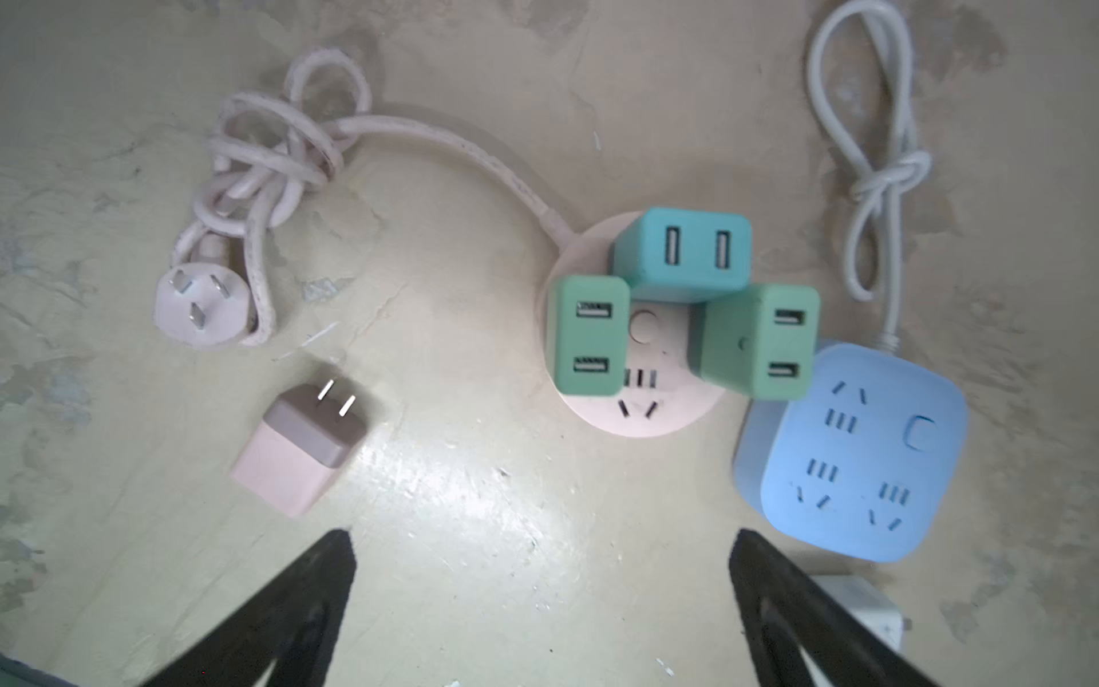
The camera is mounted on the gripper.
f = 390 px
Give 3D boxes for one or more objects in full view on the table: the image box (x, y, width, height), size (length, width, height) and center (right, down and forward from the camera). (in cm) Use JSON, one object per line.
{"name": "pink charger", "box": [231, 380, 135, 138], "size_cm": [5.5, 4.1, 2.6], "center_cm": [-12.0, 4.6, 19.4]}

